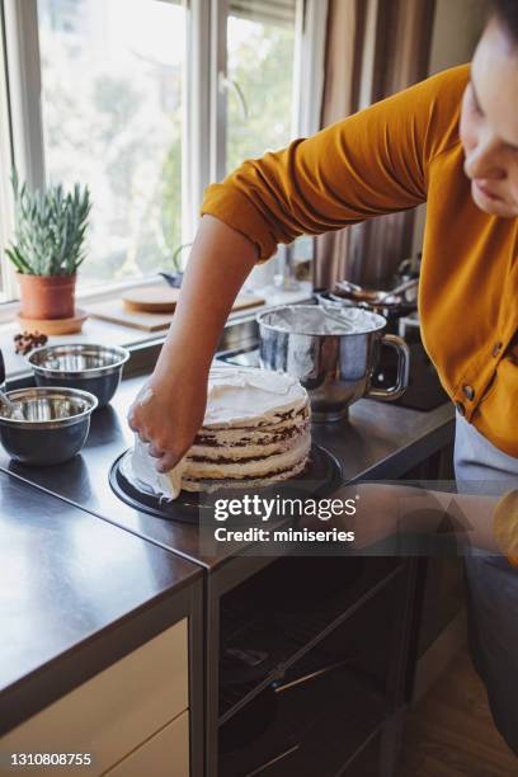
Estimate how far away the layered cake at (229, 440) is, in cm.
100.5
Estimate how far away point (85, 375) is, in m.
1.348
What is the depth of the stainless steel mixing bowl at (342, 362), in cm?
130.3
